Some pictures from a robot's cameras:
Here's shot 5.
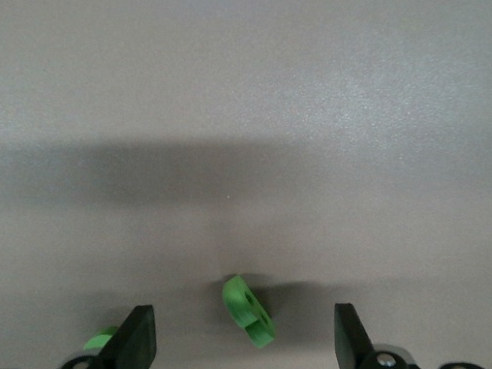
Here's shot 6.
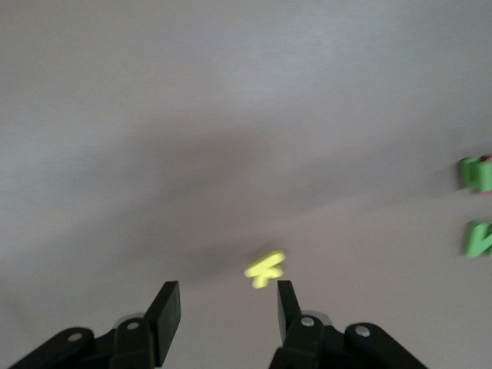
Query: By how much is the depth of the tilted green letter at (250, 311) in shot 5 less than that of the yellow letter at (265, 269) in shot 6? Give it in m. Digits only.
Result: 0.096
